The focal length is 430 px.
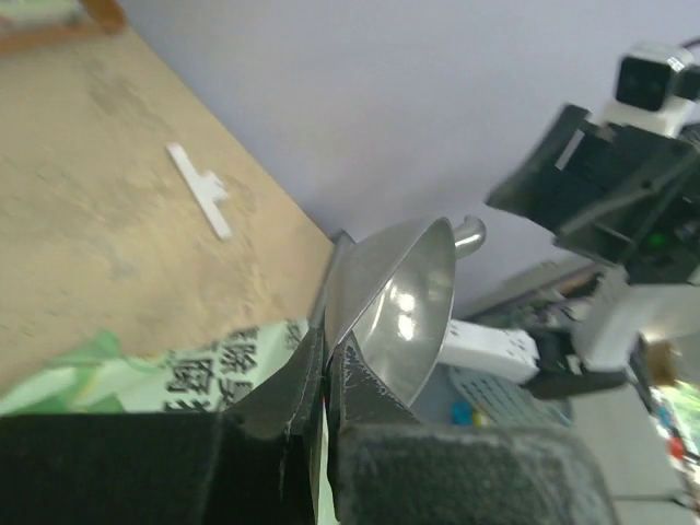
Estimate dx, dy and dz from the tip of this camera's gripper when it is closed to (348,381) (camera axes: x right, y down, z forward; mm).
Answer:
(7, 1, -53)

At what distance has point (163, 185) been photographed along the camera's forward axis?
1.826 feet

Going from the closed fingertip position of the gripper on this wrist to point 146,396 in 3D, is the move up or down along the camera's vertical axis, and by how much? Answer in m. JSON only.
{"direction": "down", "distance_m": 0.055}

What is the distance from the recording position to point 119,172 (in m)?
0.511

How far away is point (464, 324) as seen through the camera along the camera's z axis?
582mm

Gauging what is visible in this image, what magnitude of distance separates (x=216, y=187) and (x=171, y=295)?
0.195 meters

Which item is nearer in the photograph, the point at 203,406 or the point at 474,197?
the point at 203,406

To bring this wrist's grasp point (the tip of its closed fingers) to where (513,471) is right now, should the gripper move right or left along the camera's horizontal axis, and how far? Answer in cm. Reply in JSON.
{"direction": "right", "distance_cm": 2.0}

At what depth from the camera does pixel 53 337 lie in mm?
377

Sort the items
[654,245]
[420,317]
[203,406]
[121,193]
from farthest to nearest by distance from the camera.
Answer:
[121,193], [654,245], [203,406], [420,317]

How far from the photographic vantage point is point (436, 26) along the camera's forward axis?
0.610 metres

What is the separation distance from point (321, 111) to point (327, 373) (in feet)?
2.215

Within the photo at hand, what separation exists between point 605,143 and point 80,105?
568 mm

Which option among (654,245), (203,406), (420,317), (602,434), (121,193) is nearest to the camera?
(420,317)

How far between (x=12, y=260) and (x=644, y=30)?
2.612 feet

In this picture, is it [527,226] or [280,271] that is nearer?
[280,271]

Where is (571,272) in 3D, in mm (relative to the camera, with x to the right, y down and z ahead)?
(406, 13, 795)

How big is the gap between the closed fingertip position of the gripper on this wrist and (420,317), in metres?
0.077

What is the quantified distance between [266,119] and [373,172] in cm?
20.8

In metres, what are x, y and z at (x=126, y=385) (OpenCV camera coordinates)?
(-0.147, 0.076, 0.269)

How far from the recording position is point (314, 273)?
738 mm

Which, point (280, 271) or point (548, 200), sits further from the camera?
point (280, 271)

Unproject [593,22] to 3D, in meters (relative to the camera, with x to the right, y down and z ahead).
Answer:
(0.326, -0.334, 0.576)

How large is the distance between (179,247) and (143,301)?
0.308 ft

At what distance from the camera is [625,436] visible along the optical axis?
261.9 centimetres

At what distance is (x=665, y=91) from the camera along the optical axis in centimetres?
31.6

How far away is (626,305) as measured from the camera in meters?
0.493
